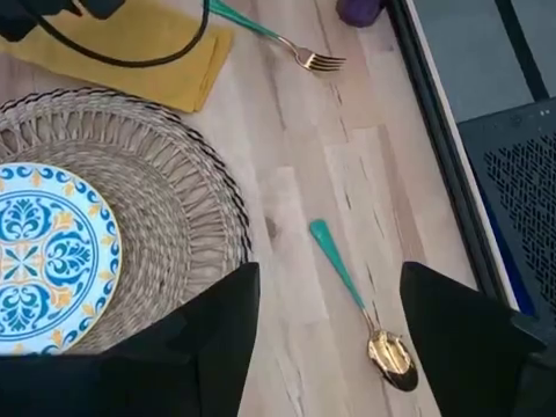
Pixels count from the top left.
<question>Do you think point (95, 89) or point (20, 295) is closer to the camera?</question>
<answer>Point (20, 295).</answer>
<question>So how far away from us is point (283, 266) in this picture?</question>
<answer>Maybe 41.9 centimeters.</answer>
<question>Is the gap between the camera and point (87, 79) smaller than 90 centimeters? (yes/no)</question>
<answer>Yes</answer>
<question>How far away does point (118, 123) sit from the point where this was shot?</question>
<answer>About 43.9 centimeters from the camera.</answer>
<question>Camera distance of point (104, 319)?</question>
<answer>It's roughly 38.7 centimeters from the lens.</answer>
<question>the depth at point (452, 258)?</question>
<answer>Looks like 43.7 centimeters.</answer>
